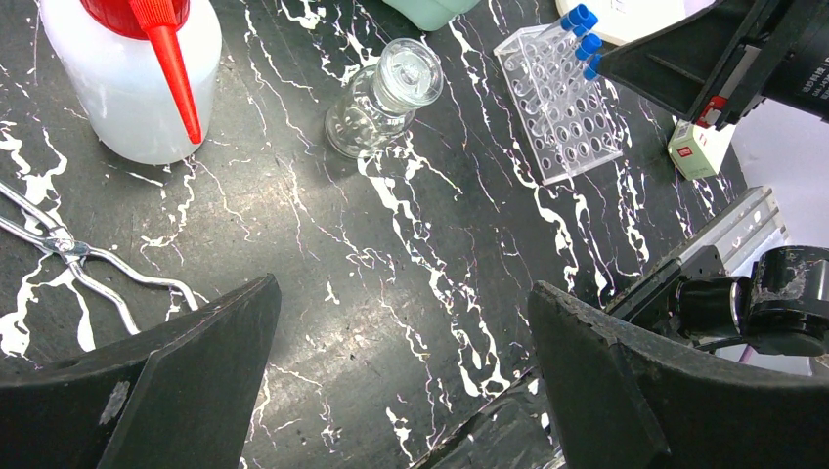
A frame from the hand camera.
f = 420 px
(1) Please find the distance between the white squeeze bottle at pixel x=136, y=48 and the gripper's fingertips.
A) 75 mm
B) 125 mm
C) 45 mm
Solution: B
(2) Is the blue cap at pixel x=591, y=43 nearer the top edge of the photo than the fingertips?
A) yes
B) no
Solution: A
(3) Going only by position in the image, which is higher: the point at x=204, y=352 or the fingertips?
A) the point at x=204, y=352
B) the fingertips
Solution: B
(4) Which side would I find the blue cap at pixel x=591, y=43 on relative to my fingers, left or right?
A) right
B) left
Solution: A
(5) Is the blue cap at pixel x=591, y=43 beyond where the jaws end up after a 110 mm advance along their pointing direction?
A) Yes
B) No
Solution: A
